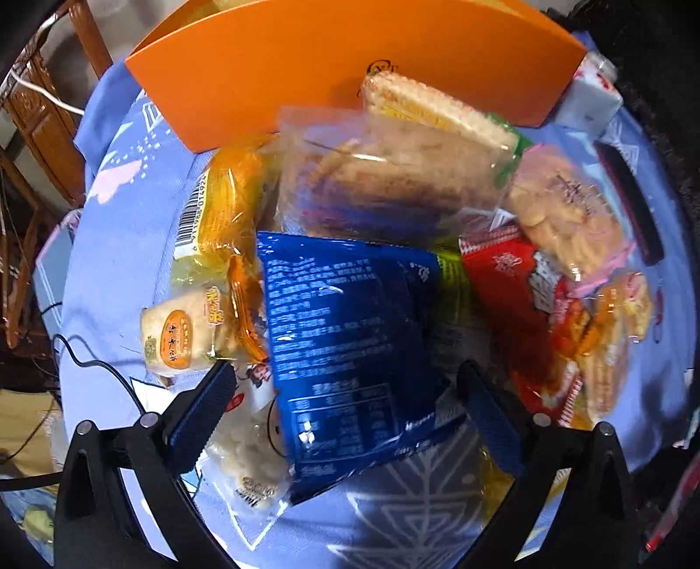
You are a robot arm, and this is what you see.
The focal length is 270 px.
In this picture, how far from the camera is the point at 198,182?
Approx. 5.2 in.
Estimate the distance between the camera and the point at 549,215.
Approx. 4.3 in.
Checking: how far is the point at 498,187 from my camera right now?
Approx. 3.1 in.
which one closer to camera, the point at 117,341 or the point at 187,338?
The point at 187,338.
Give me the range from the camera to the point at 250,270.
Approx. 4.9 in.
How much distance lies between the point at 187,338 and the point at 549,215, point to point?
Approx. 7.7 in.
the depth at the point at 337,105?
Approx. 6.5 in.
